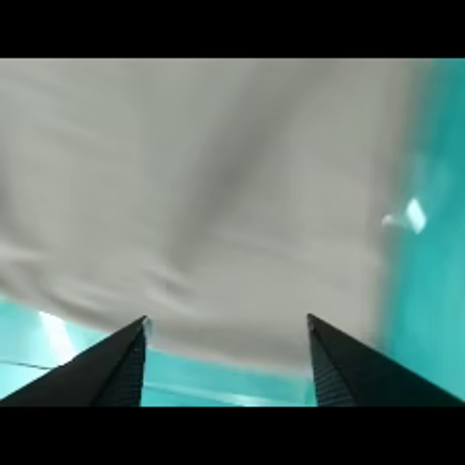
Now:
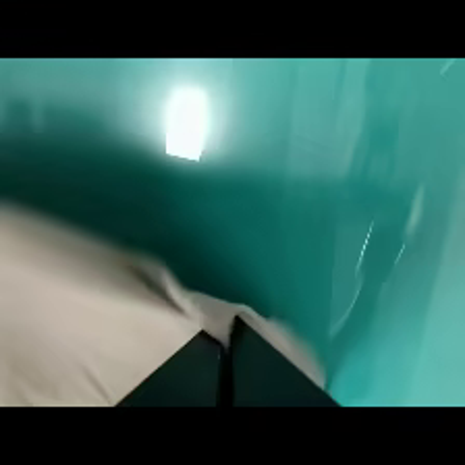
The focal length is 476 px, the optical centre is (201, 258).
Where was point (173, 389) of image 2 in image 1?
on the gripper
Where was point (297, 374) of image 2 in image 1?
on the gripper
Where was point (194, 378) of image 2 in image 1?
on the gripper
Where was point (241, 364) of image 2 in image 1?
on the gripper
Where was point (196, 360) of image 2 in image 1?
on the gripper
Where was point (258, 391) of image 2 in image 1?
on the gripper
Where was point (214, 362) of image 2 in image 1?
on the gripper
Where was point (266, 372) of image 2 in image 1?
on the gripper
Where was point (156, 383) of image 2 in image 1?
on the gripper
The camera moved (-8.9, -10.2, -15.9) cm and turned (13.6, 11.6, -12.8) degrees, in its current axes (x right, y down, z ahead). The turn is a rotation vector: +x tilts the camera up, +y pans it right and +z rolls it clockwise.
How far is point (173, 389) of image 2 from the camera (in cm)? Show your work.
In image 1: it moves with the camera, so can't triangulate
Depth ≈ 11.0 cm
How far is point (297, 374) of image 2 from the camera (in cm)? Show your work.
In image 1: it moves with the camera, so can't triangulate
Depth ≈ 12.2 cm
